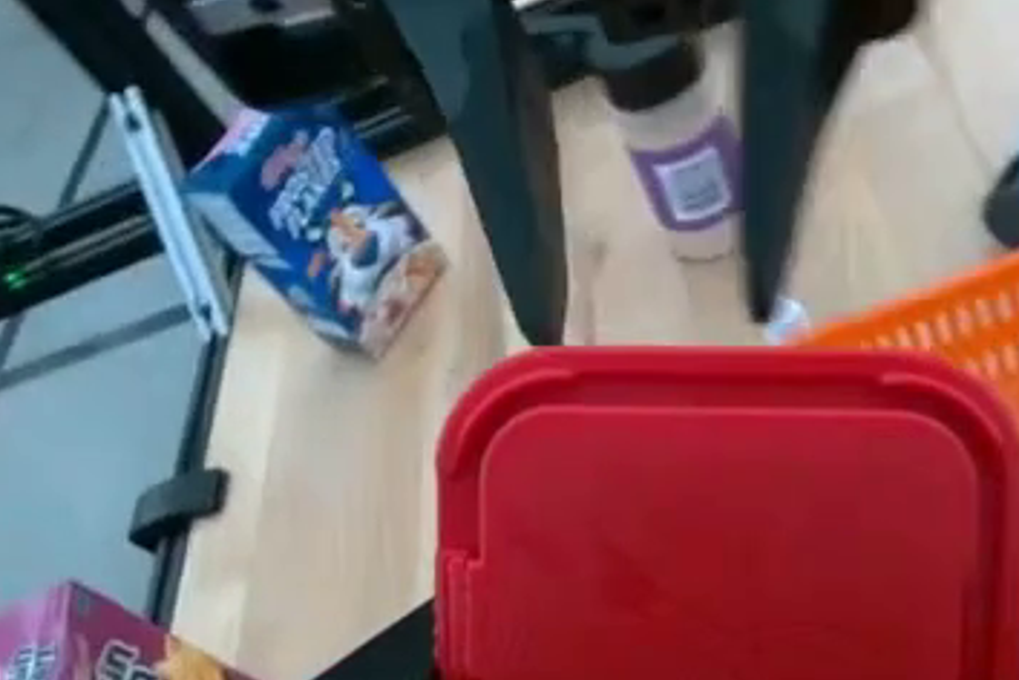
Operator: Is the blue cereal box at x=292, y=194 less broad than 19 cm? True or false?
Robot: True.
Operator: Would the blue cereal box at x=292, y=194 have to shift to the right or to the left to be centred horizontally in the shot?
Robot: Right.
